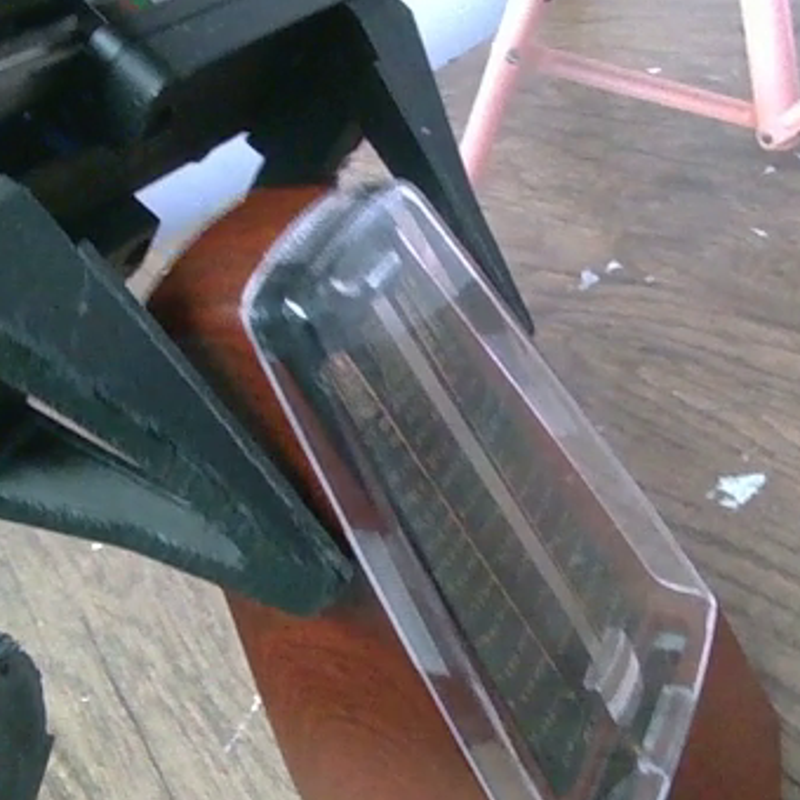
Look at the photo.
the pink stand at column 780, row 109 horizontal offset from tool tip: right: 142 millimetres
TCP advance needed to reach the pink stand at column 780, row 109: 364 millimetres
